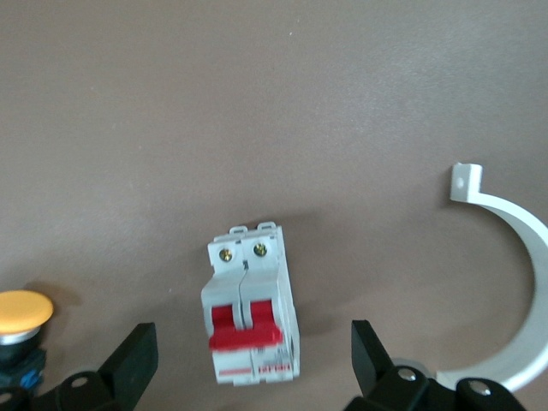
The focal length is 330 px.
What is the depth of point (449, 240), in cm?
19.5
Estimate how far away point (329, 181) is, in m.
0.20
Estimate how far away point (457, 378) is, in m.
0.20
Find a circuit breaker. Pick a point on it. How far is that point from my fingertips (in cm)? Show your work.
Where the fingertips would meet: at (254, 327), depth ≈ 16.4 cm
Circuit breaker: at (250, 312), depth ≈ 14.3 cm
Forward = object depth - fingertip depth = 14.3 - 16.4 = -2.1 cm
Right of the fingertips ≈ 0.0 cm
Down from the fingertips ≈ -1.4 cm
Distance = √(forward² + right² + down²) = √((-2.1)² + 0.0² + (-1.4)²) = 2.5 cm
